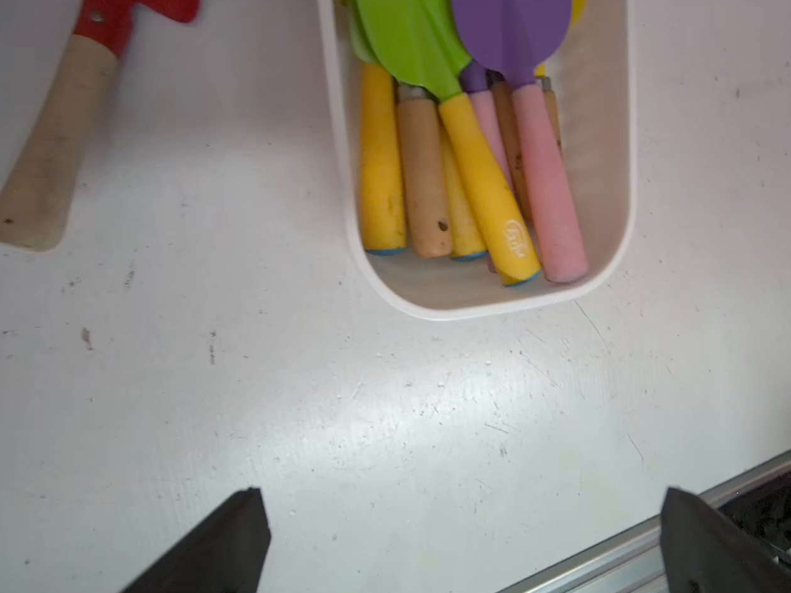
Q: How far does the TCP still need to travel forward to reach the level of the storage box at <451, 301>? Round it. Write numbers in words.
A: Thirteen centimetres
Q: my fingertips and the pale handle at <556, 225>, less than 40 centimetres apart? Return a boolean.
A: True
Q: How much further along its pointing direction must the tool tip go to reach the level of the wooden handle at <27, 219>? Round it. Write numbers in words.
A: Ten centimetres
Q: Sideways, where's the wooden handle at <27, 219> compared to the fingertips? Round it. Write numbers in words.
A: Seventeen centimetres left
Q: To line the tool tip up with the wooden handle at <27, 219>, do you move up or down in the image?
A: Up
Q: Determine whether the gripper is lined up with the storage box at <451, 301> to a tolerance of 4 centimetres. Return a boolean.
A: True
